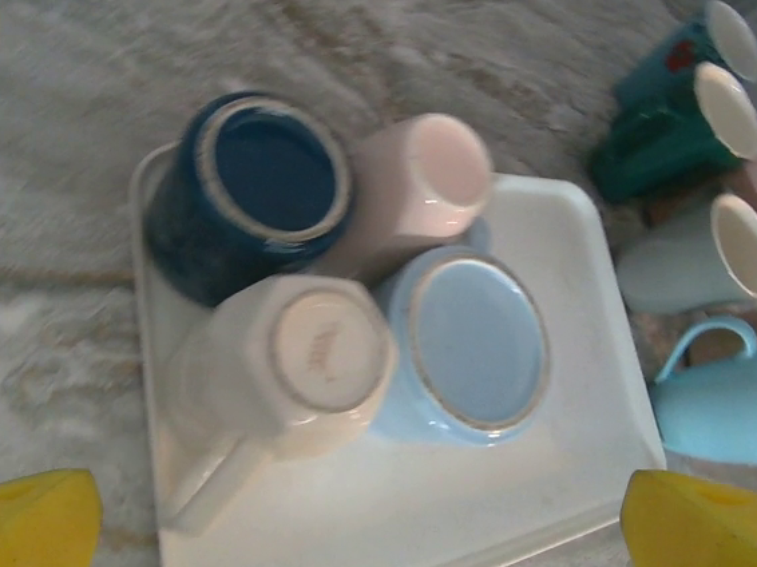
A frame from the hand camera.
1. Which is horizontally closer to the image's left edge, the light blue mug at (713,408) or the cream mug at (282,379)?
the cream mug
2. Copying the photo's arrangement of the light blue mug at (713,408) and the cream mug at (282,379) onto a shelf, which side would the light blue mug at (713,408) occupy, right or left?
right
3. With one ping from a sonar on the camera, would it pick up the echo off the cream mug at (282,379) after the one off the light blue mug at (713,408)?
no
4. Which of the light blue mug at (713,408) or the cream mug at (282,379) could the wrist camera touch with a shorter straight move?
the cream mug
